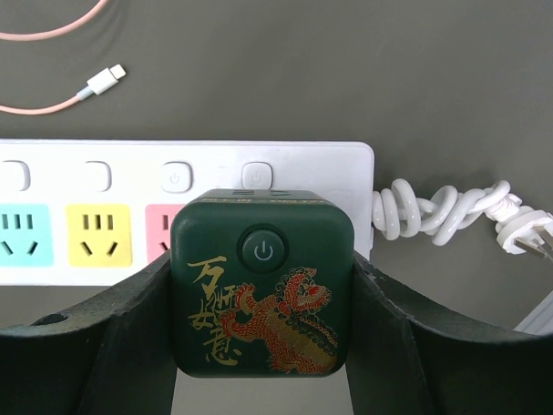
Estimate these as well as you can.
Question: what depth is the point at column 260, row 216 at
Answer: 10.9cm

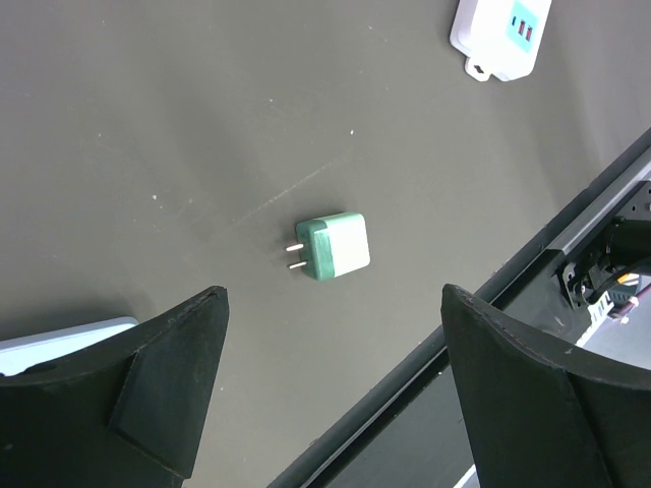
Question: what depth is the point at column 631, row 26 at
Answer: 45.5cm

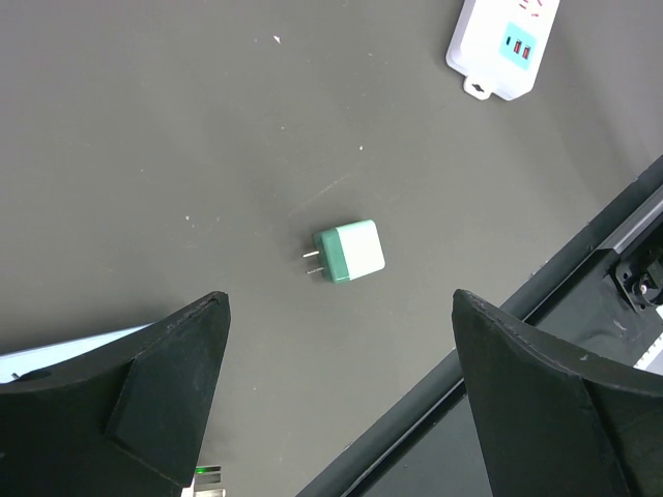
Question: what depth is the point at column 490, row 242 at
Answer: 37.5cm

